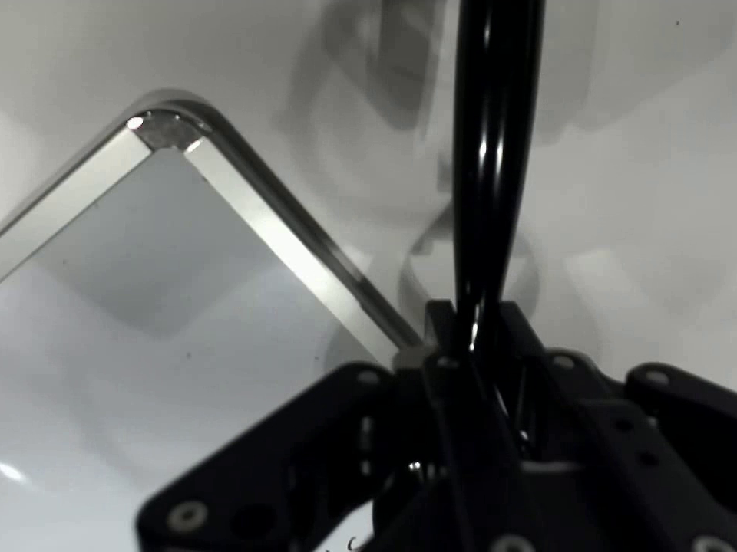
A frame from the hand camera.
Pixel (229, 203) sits 21.0cm from the camera.
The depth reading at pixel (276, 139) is 20.9cm.
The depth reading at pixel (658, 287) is 24.7cm.
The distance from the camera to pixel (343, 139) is 21.0cm.
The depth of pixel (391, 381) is 12.2cm.
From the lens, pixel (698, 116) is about 21.1cm away.
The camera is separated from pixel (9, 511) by 29.2cm.
